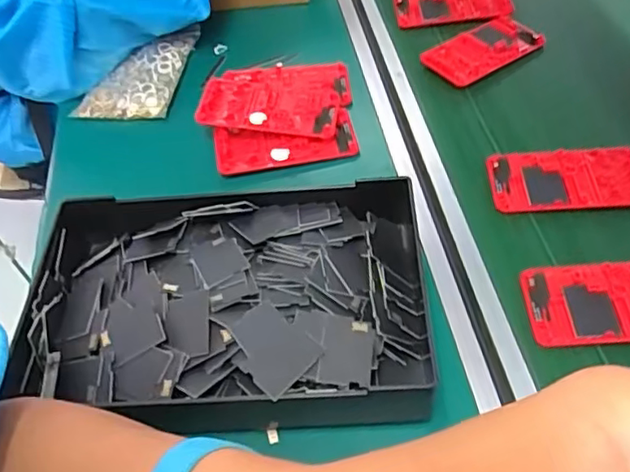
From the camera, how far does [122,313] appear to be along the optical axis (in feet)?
1.250

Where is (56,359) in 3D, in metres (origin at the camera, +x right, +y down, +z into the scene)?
(-0.155, 0.074, 0.366)

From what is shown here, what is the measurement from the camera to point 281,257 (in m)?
0.401

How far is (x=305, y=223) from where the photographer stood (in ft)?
1.366

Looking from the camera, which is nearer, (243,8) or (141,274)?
(141,274)

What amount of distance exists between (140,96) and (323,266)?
0.983 ft

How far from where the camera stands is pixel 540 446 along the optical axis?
0.121 meters

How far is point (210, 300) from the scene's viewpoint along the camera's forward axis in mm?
375

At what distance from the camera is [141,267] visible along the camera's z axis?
42.2 cm

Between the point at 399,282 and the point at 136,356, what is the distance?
174mm

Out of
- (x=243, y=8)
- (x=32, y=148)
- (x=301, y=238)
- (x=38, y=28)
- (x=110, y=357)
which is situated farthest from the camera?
(x=32, y=148)

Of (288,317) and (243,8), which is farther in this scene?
(243,8)

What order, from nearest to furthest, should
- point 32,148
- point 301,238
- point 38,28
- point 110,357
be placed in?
point 110,357
point 301,238
point 38,28
point 32,148

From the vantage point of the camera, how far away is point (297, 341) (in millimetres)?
359

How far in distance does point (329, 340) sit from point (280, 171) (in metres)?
0.206

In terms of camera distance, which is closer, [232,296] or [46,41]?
[232,296]

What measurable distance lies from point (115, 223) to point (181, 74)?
8.64 inches

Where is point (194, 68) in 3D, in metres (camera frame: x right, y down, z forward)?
(-0.127, -0.177, 0.638)

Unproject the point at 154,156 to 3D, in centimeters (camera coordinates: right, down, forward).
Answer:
(-16.2, -8.1, 61.4)

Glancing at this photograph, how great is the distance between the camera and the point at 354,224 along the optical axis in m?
0.423

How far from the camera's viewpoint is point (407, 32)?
25.50 inches

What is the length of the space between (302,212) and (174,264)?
0.314ft

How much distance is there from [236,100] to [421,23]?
0.237m
